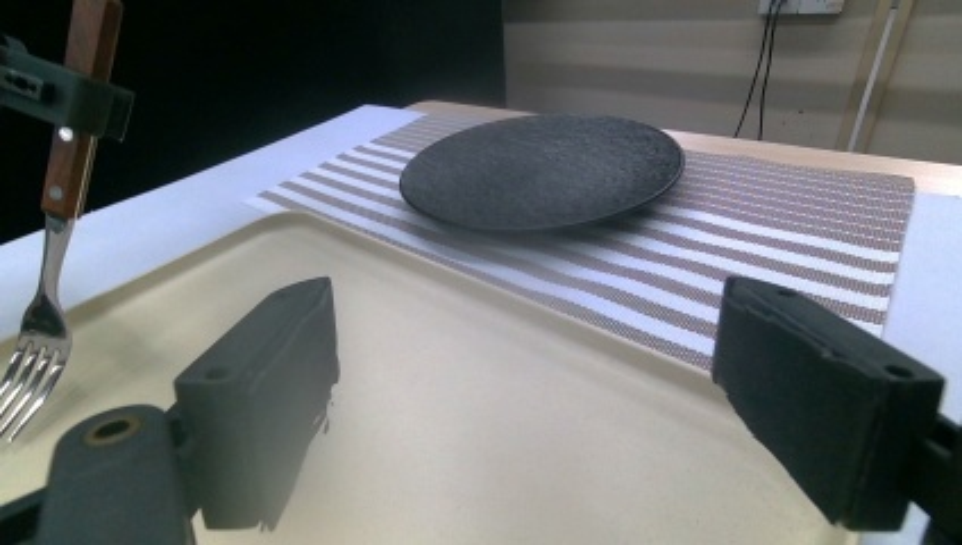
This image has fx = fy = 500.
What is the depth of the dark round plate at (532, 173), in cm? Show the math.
Physical size: about 19.9 cm
Edges: (402, 173), (679, 173)
Size in the image = 679 - 402 = 277 px
Distance from the camera = focal length * physical size / size in the image = 500 * 19.9 / 277 = 35.9 cm
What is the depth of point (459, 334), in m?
0.249
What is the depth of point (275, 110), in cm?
87.1
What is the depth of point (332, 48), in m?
0.931
